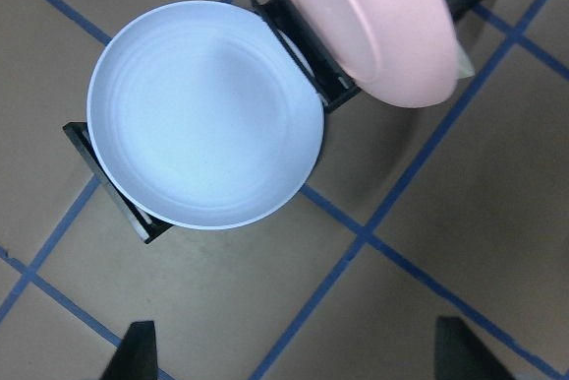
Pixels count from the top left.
(1) What's the image-vertical offset of the plate at (205,118) from the gripper's line in the wrist camera in cm? Number only. Count down as positive.
Solution: -7.3
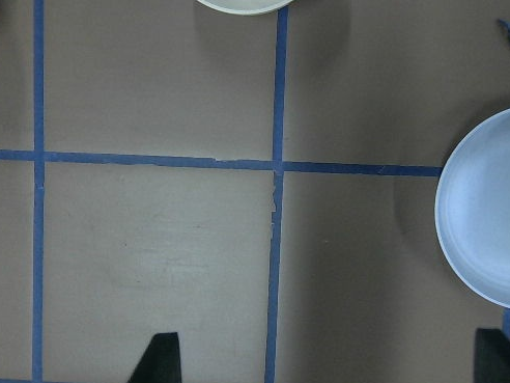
(2) What's the image-vertical offset of the plate at (487,181) from the gripper's line in the wrist camera in cm? Number only. Use signs: + is down.
Solution: -1.0
